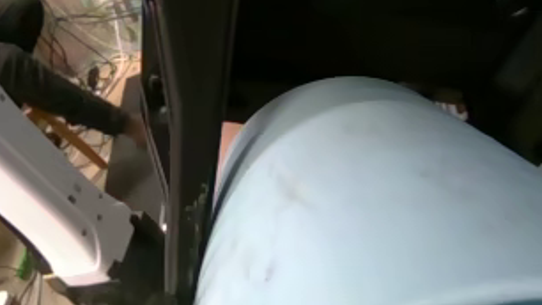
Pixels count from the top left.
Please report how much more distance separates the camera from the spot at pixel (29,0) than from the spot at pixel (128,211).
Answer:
About 1175mm
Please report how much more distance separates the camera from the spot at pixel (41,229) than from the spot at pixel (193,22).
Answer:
About 297mm
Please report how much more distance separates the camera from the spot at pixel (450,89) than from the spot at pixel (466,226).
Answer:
About 95mm
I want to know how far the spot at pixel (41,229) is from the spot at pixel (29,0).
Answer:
About 1447mm
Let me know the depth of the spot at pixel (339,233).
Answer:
About 71mm
